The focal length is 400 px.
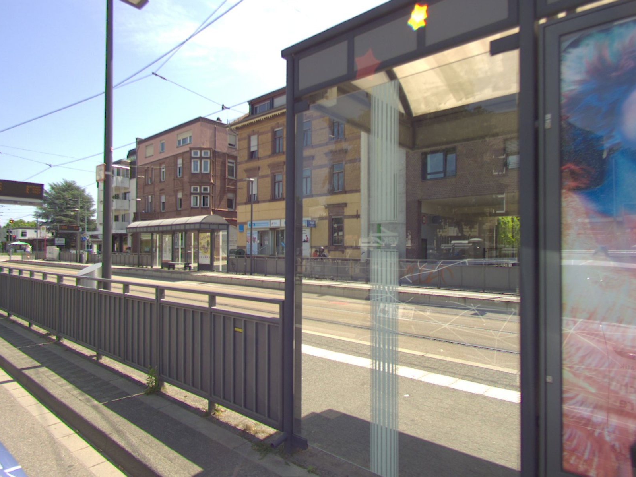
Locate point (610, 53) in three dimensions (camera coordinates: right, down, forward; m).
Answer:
(1.12, -0.69, 1.58)

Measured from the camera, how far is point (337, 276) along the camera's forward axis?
53.1 ft

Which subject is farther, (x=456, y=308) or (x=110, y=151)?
(x=456, y=308)

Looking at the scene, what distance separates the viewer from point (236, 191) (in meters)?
42.9

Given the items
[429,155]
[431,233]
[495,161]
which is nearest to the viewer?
[495,161]

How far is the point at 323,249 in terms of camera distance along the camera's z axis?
1147 inches

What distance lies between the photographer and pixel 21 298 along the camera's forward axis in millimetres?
6588

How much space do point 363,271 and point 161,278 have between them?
11.5 m

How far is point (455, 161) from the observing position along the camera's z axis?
75.4 feet

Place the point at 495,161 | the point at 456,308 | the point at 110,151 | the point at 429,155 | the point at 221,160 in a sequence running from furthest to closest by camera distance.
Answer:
the point at 221,160
the point at 429,155
the point at 495,161
the point at 456,308
the point at 110,151

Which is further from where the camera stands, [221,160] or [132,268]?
[221,160]

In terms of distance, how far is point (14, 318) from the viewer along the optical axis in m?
7.10

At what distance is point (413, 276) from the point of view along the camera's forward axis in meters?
14.1

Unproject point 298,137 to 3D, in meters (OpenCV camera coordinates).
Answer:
(-0.13, -0.63, 2.53)

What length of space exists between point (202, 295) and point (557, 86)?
13195 mm

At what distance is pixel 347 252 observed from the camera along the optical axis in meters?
27.8

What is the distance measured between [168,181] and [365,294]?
3631 centimetres

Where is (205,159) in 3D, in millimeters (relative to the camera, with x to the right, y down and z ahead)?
(-11344, -7701, 39405)

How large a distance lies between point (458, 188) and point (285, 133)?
2201 cm

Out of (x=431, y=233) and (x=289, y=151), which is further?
(x=431, y=233)

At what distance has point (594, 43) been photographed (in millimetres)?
1620

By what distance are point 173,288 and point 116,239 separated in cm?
4315

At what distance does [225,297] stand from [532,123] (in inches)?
481
